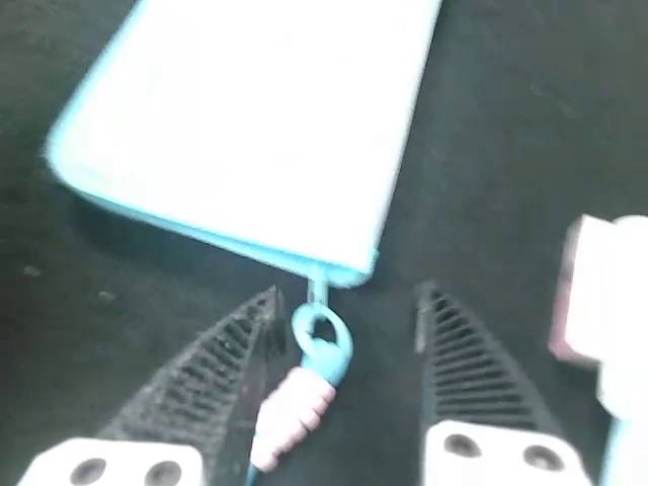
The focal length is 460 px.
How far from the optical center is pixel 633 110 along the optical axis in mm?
238

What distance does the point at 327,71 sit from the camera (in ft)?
0.701

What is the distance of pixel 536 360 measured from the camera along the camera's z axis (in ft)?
0.587

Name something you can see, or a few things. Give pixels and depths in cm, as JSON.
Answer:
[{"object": "pouch", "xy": [253, 123], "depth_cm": 19.8}]

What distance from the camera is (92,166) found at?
176 millimetres

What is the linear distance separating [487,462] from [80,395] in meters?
0.132

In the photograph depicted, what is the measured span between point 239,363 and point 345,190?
108mm

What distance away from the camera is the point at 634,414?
17.1 centimetres

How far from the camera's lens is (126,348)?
157 millimetres

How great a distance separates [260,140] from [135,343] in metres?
0.095

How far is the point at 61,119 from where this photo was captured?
18.5 cm

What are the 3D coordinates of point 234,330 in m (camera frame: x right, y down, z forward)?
(-0.023, 0.021, 0.108)

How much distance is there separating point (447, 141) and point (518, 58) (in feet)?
0.233

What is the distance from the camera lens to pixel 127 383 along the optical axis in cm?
15.3

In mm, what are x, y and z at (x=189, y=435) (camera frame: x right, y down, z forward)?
(-25, 33, 79)

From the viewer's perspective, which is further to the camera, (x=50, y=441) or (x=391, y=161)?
(x=391, y=161)

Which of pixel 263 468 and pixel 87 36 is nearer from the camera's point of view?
pixel 263 468

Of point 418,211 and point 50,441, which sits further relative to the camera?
point 418,211
